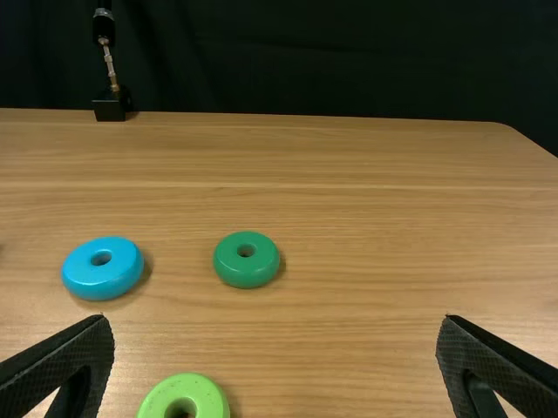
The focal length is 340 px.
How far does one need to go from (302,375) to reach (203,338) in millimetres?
76

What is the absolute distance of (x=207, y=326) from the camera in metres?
0.257

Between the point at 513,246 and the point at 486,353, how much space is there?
1.130ft

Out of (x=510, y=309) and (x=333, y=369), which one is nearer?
(x=333, y=369)

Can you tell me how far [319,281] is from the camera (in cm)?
29.8

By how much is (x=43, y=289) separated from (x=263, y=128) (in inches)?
15.13

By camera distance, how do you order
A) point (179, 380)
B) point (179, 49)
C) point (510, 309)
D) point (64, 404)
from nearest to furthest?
1. point (64, 404)
2. point (179, 380)
3. point (510, 309)
4. point (179, 49)

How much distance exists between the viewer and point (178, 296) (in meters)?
0.278

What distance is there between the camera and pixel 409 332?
261 millimetres

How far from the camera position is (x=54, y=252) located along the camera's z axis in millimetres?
311

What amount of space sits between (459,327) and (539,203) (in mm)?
439

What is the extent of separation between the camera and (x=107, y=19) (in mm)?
520

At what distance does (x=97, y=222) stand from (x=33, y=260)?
0.218ft

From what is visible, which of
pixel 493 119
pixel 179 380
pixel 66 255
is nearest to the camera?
pixel 179 380

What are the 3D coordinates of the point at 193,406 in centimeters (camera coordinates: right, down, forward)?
(-4.6, 11.4, 19.4)

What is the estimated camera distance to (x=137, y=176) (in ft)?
1.383

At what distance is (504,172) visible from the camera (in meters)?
0.474

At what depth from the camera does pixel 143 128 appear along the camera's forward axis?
53.4 centimetres

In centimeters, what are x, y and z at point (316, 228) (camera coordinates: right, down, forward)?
(4.6, 1.9, 35.6)

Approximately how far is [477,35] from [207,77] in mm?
504

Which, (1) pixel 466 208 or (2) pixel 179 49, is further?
(2) pixel 179 49

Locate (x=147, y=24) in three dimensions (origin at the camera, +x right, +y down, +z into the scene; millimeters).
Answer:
(-231, -342, 616)

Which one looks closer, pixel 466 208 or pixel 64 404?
pixel 64 404
